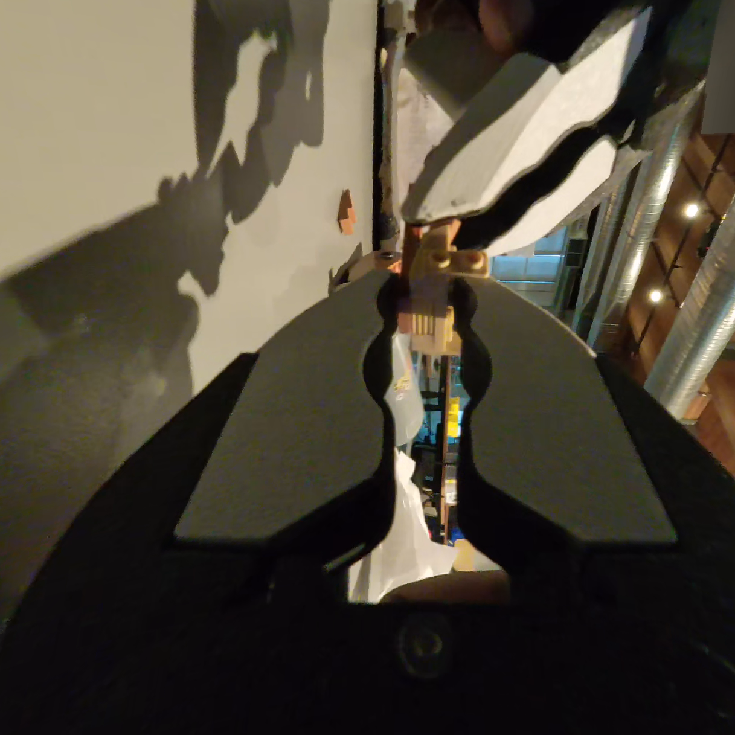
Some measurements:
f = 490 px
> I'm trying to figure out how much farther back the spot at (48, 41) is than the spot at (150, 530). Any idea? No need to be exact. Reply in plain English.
Roughly 0.02 m farther from the camera.
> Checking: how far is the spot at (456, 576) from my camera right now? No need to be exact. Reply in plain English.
I'd say 0.11 m.
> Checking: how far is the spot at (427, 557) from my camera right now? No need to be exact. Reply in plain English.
It's about 0.50 m away.
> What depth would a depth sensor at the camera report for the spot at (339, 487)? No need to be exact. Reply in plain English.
Around 0.07 m.
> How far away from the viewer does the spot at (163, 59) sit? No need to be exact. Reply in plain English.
Somewhere near 0.13 m.
